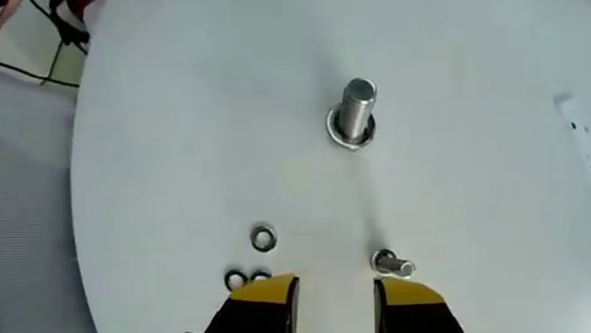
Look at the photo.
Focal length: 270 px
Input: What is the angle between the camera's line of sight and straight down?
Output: 16°.
